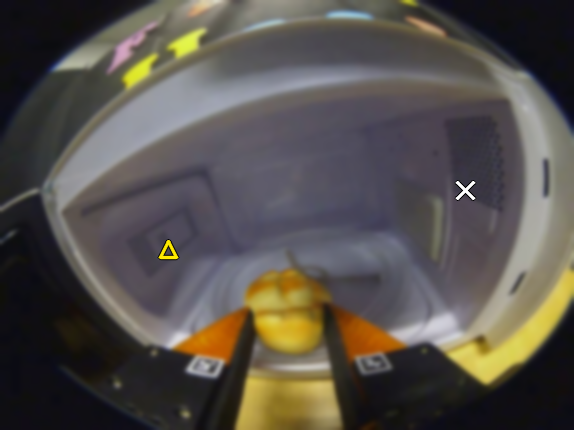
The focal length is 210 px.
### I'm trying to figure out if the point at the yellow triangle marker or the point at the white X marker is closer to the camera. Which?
the point at the white X marker

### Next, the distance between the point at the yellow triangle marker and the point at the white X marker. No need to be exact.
approx. 11 inches

